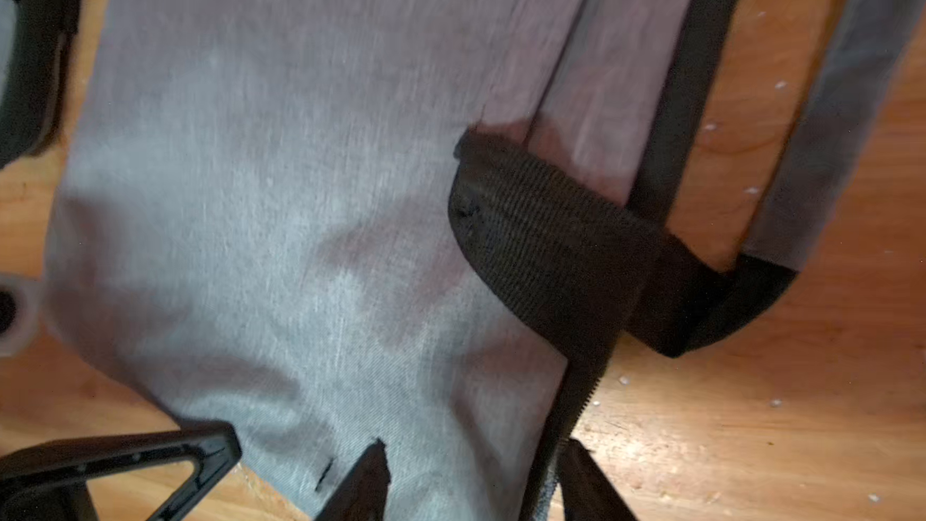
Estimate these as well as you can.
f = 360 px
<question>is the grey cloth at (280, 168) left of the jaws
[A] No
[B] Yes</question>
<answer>[B] Yes</answer>
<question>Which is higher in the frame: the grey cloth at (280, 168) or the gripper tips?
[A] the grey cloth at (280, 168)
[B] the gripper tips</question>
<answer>[A] the grey cloth at (280, 168)</answer>
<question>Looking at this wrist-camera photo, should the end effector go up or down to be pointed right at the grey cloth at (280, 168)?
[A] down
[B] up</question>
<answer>[B] up</answer>
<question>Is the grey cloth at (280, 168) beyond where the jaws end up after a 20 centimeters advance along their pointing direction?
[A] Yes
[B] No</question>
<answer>[B] No</answer>
